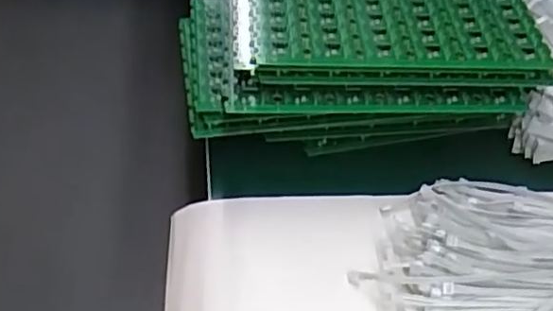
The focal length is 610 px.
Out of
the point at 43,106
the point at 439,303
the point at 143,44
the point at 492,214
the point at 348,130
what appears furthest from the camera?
the point at 43,106

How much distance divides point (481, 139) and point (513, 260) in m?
0.119

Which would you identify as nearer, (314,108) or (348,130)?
(314,108)

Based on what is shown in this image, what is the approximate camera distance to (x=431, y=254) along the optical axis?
0.325m

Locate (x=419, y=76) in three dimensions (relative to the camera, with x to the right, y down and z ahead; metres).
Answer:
(0.086, -0.048, 0.365)

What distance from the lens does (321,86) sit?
0.368 m

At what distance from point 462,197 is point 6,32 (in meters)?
1.713

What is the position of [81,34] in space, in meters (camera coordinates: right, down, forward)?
(-0.513, -0.320, 1.735)

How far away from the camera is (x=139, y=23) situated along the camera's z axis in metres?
1.633

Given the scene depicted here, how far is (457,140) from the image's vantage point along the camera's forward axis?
42.5cm

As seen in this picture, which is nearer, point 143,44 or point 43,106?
point 143,44

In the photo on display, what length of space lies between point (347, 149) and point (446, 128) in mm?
72

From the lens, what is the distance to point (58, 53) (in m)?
1.779

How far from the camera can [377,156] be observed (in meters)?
0.426

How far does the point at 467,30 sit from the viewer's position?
15.21 inches

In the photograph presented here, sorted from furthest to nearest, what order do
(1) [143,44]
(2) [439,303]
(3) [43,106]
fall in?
(3) [43,106] > (1) [143,44] > (2) [439,303]

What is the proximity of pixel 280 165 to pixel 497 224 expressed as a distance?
0.151 m

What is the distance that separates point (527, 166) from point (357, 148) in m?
0.117

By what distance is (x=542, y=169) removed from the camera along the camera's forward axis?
39.7cm

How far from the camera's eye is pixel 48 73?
1.797 meters

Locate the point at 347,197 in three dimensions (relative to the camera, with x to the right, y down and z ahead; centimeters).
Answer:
(4.6, 2.7, 38.9)

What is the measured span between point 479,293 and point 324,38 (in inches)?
6.96

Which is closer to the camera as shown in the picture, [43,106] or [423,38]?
[423,38]
